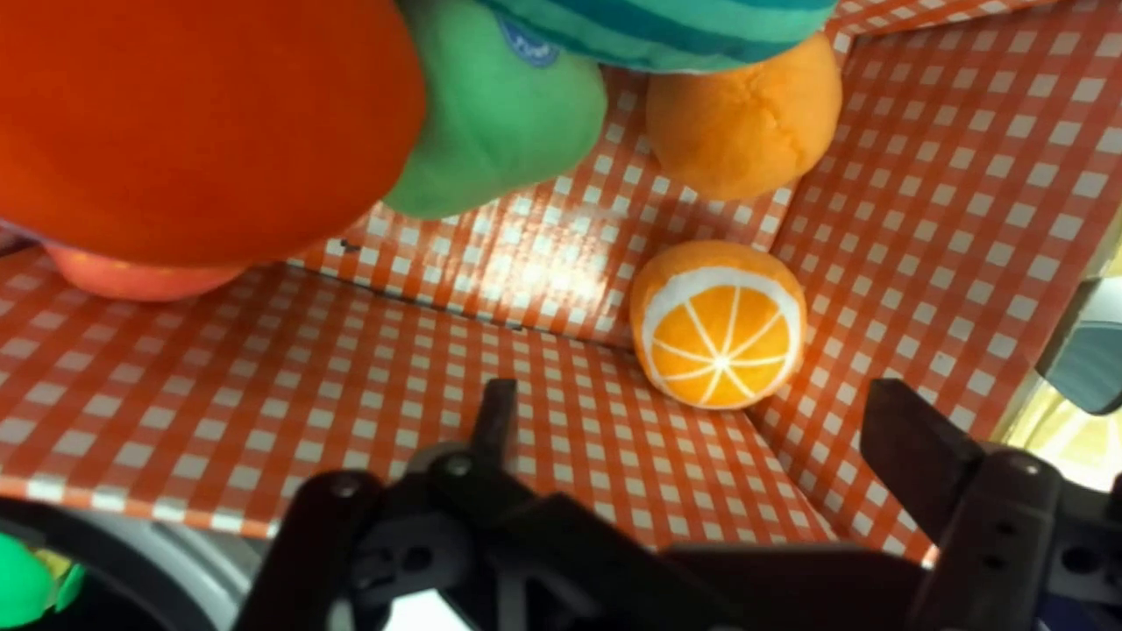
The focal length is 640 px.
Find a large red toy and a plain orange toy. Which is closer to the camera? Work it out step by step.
Large red toy: at (202, 124), depth ≈ 8.6 cm
Plain orange toy: at (745, 124), depth ≈ 17.7 cm
Comparison: 8.6 < 17.7
Closer to the camera: large red toy
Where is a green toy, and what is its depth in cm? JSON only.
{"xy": [508, 115], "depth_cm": 14.4}
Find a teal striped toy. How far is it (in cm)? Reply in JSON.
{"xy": [684, 27], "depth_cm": 13.0}
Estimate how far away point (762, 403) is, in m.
0.230
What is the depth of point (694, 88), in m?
0.179
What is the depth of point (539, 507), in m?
0.096
